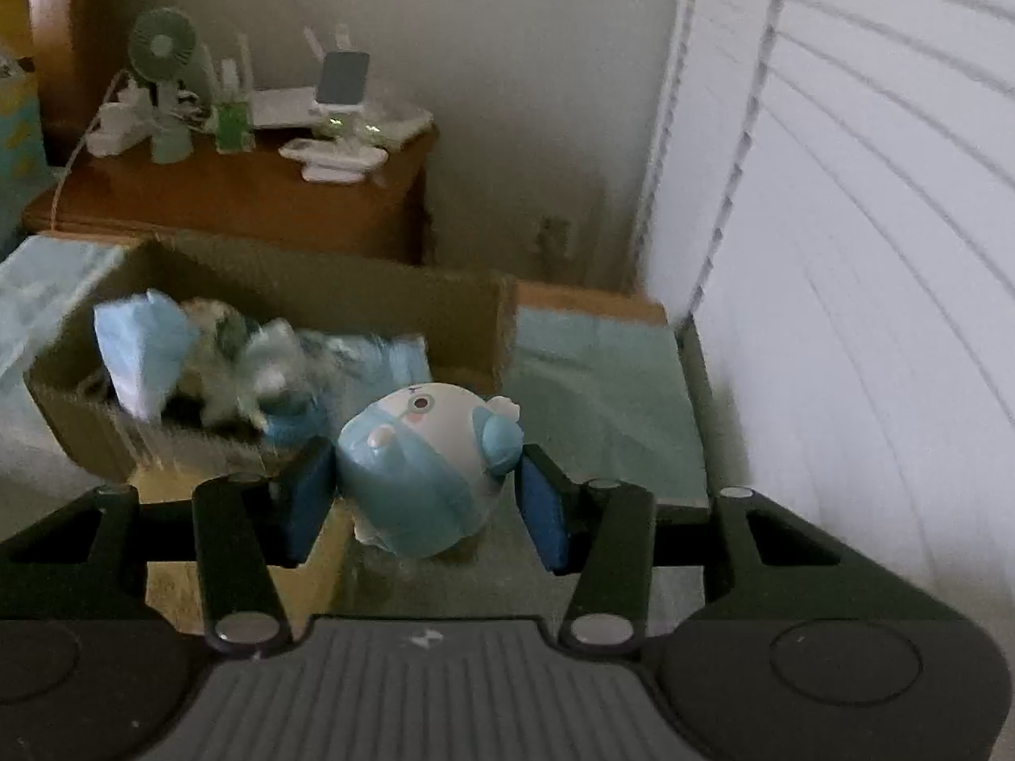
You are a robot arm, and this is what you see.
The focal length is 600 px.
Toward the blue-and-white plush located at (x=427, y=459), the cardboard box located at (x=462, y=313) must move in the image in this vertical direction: down.
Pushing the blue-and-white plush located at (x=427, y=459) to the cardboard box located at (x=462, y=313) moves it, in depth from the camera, farther
